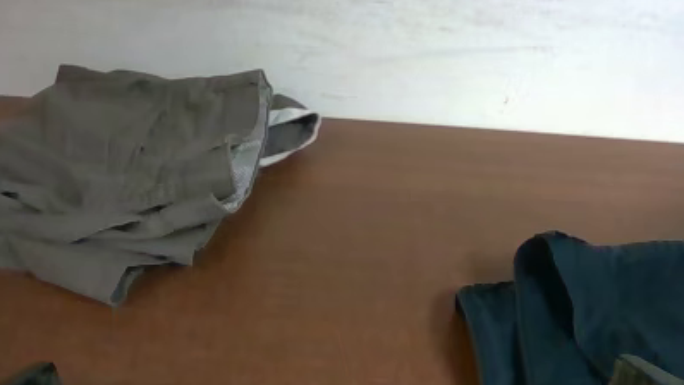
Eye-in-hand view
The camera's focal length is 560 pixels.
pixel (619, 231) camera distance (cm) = 46.0
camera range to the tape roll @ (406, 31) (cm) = No tape roll in view.
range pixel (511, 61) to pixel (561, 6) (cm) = 7.1
